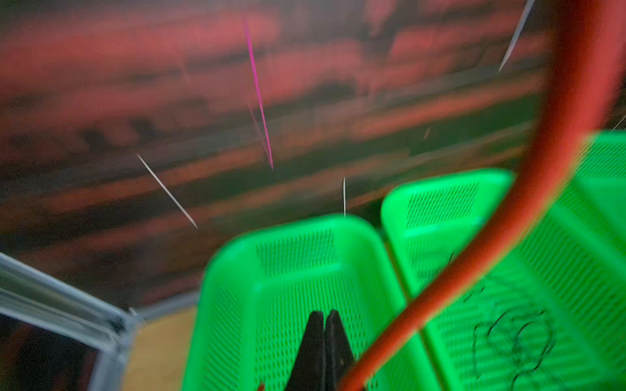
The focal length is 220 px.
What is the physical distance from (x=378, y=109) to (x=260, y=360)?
1.220 ft

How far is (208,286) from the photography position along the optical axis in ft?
1.026

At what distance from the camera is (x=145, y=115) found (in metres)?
0.210

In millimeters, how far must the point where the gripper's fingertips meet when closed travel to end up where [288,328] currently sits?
297

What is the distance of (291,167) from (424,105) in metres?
0.196

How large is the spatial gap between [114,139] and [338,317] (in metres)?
0.268

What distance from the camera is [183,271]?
0.383 m

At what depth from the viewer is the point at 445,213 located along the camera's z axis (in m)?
0.429

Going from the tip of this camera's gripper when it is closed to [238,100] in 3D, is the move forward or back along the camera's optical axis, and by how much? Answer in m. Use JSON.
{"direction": "forward", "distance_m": 0.130}

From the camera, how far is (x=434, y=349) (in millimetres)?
239

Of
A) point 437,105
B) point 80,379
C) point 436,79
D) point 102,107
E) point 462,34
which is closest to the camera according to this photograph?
point 102,107

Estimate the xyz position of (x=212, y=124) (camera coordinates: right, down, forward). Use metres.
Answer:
(-0.118, -0.074, 0.233)

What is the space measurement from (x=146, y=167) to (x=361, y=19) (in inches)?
10.54

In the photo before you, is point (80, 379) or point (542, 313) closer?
point (542, 313)

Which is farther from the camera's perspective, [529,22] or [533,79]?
[533,79]

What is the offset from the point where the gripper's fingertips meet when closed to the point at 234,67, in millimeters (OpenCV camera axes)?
(-82, -166, 111)

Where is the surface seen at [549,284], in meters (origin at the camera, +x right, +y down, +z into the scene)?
(0.350, 0.124, 0.338)

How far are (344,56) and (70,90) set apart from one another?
0.243 meters

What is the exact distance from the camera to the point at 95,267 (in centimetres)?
32.2

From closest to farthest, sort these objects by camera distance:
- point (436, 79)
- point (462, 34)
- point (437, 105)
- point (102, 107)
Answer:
1. point (102, 107)
2. point (462, 34)
3. point (436, 79)
4. point (437, 105)

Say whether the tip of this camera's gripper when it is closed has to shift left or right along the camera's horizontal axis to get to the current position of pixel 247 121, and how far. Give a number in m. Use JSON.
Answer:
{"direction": "left", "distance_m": 0.082}

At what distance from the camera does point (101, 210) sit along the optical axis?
10.40 inches

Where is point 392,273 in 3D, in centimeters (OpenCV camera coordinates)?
(9.4, 9.4, 29.8)

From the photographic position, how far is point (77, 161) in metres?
0.221

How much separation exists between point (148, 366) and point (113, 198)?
0.263 m

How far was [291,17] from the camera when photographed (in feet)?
0.633

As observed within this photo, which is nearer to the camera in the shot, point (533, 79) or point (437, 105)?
point (437, 105)
